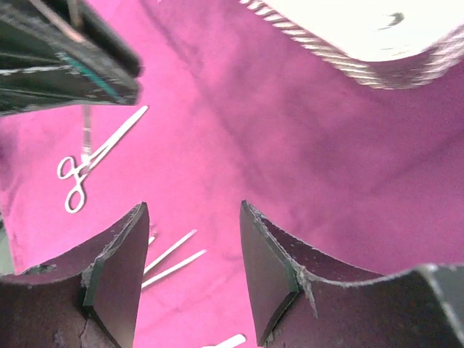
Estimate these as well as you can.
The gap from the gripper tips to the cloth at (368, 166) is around 111 mm.
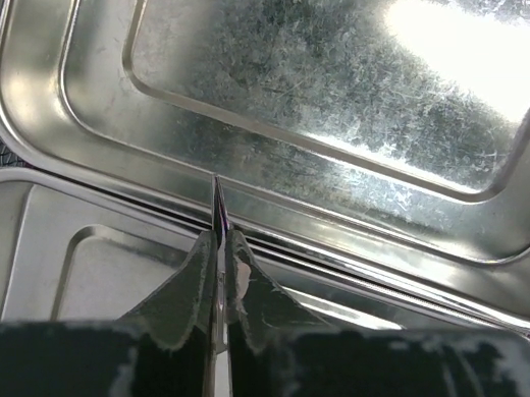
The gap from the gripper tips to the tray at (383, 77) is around 101 mm.
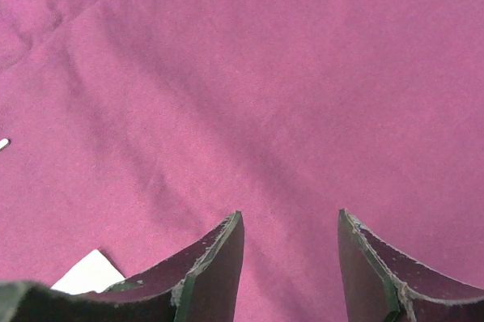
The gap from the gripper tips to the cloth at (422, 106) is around 142 mm.
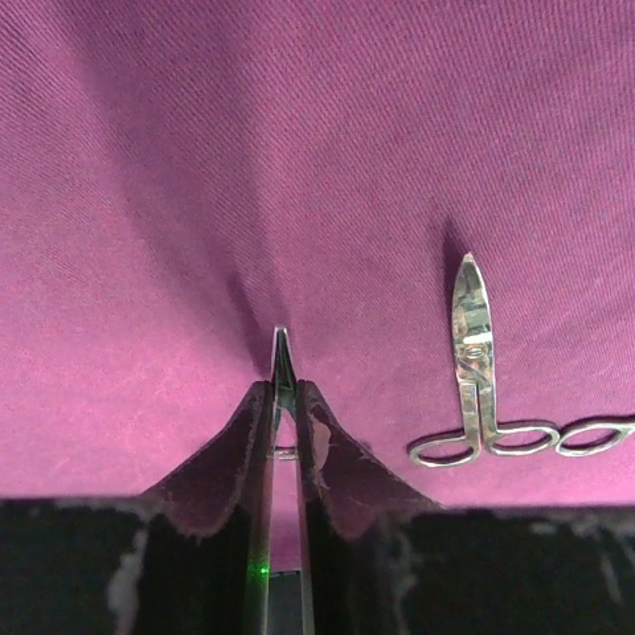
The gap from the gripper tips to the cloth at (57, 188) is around 74 mm.
